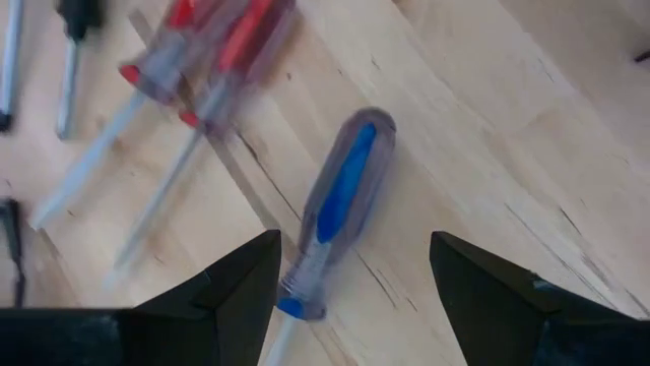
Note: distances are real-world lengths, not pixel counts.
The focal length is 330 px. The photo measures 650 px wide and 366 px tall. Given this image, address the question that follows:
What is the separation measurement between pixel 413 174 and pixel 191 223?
0.418ft

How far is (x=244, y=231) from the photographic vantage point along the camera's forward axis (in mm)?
184

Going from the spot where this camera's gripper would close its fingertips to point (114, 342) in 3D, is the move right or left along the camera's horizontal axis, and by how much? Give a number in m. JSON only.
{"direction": "left", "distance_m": 0.033}

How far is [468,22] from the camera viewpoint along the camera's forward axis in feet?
0.578

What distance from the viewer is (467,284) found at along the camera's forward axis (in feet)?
0.274

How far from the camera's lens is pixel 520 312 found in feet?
0.213

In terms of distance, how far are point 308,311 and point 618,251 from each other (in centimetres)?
15.4

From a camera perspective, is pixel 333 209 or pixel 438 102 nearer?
pixel 333 209

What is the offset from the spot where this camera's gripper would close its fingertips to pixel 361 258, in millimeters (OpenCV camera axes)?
(8, 21, 66)

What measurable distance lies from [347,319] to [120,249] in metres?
0.138

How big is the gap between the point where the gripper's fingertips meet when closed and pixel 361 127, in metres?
0.062

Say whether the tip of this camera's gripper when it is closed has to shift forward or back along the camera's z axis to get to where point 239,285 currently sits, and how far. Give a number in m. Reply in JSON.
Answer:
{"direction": "back", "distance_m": 0.042}

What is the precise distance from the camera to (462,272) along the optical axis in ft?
0.280

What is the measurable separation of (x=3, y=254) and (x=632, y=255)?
351mm

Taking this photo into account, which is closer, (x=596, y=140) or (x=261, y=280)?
(x=261, y=280)

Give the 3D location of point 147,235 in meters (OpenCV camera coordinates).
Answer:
(-0.104, 0.030, 0.191)

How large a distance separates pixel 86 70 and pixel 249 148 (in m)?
0.119

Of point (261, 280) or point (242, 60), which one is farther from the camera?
point (242, 60)

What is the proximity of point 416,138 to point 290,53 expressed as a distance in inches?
3.39

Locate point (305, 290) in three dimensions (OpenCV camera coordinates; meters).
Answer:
(-0.010, 0.050, 0.154)

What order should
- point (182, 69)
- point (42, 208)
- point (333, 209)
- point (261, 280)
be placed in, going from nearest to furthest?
point (261, 280)
point (333, 209)
point (182, 69)
point (42, 208)

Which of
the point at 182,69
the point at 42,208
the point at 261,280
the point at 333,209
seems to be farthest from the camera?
the point at 42,208

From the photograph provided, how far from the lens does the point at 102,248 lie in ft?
0.637

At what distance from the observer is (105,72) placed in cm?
20.2

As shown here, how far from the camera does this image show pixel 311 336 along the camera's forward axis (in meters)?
0.175

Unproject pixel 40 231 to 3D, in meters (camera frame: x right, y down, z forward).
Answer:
(-0.176, 0.029, 0.200)

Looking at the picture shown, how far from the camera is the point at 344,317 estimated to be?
174mm
